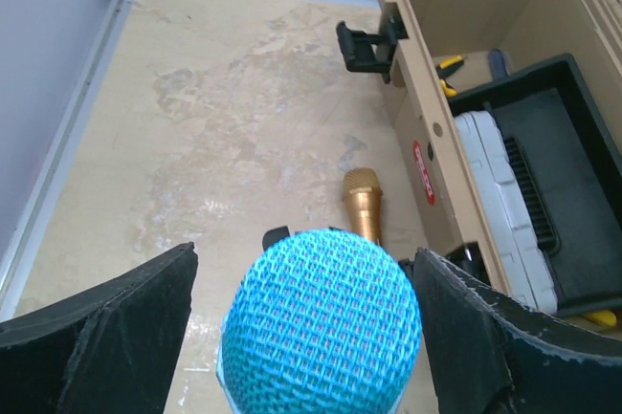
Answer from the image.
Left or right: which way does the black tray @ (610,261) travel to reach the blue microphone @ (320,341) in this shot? left
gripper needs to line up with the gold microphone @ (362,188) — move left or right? right
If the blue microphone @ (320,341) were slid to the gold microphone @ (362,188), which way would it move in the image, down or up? up
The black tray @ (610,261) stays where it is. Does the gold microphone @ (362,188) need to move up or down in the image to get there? down
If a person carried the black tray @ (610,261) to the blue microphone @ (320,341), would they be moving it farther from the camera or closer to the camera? closer
